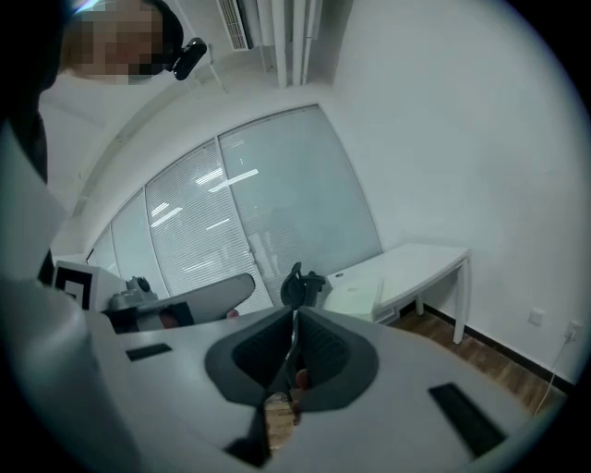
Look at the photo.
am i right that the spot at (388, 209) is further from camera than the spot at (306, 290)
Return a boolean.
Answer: true
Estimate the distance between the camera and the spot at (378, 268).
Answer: 865 millimetres
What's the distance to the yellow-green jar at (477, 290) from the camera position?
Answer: I'd need a view that shows the yellow-green jar, and this one doesn't.
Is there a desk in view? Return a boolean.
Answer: true
